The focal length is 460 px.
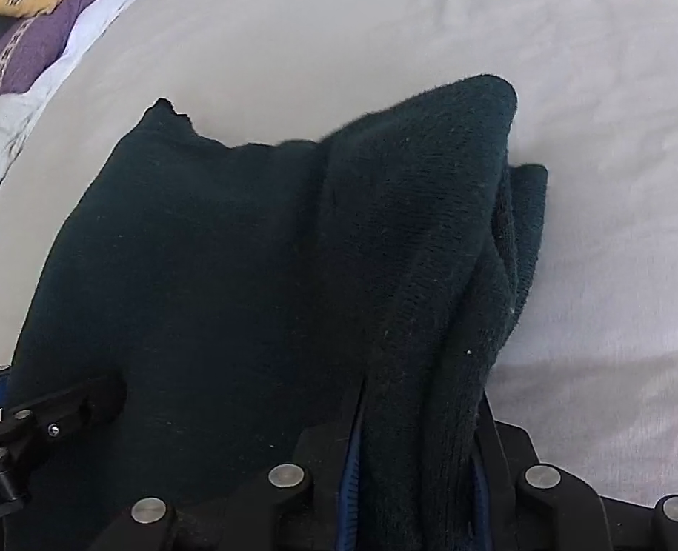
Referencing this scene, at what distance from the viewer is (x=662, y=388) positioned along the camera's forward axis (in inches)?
5.54

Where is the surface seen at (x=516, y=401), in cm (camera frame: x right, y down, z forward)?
(6.9, 5.1, 16.9)

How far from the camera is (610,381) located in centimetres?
15.3

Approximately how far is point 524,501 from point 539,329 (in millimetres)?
118

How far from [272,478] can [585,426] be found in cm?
12.9

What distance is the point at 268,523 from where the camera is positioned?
66 millimetres

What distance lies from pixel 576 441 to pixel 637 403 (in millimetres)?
28

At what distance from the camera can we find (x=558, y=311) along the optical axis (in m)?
0.175

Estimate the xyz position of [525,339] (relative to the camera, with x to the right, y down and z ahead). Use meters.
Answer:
(0.076, 0.027, 0.178)

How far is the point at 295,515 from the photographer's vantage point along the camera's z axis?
72mm

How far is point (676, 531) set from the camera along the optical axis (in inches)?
2.03

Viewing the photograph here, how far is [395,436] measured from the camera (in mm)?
99

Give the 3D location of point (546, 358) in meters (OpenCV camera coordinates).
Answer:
(0.082, 0.034, 0.170)

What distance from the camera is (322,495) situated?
0.252ft

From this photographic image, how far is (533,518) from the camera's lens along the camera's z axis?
0.068 meters
